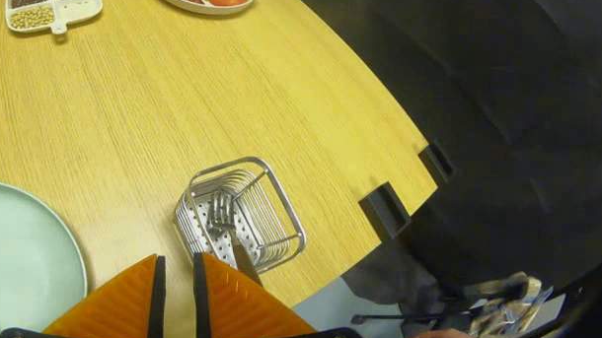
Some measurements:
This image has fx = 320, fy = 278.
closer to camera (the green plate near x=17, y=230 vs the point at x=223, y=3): the green plate near x=17, y=230
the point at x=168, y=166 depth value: 330 millimeters
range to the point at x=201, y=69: 416 millimeters
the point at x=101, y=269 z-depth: 247 millimeters
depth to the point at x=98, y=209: 269 millimeters
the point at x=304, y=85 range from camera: 502 millimeters
